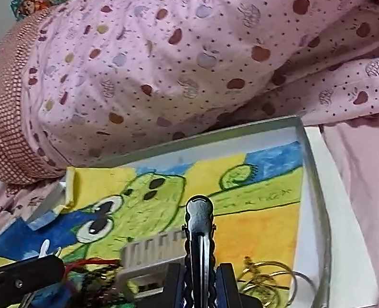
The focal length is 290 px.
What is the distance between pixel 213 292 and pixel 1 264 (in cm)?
30.5

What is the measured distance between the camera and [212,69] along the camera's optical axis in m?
0.304

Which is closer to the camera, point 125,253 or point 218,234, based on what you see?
point 125,253

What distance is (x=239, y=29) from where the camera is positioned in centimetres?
27.6

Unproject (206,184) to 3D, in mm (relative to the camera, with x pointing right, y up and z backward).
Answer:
(18, -32, -311)

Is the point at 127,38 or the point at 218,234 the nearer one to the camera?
the point at 218,234

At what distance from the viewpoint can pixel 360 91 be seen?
0.294 m

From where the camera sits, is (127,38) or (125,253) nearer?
(125,253)

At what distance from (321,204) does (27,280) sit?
0.197 metres

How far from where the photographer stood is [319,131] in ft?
1.052

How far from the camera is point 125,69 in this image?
0.336 meters

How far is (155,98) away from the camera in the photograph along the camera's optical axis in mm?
338

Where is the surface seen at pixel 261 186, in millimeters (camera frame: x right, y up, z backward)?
(69, -30, -272)

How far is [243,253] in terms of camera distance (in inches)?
8.25

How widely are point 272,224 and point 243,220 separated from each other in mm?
27

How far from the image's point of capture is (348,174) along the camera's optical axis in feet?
0.773

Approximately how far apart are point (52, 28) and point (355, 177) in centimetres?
53.5
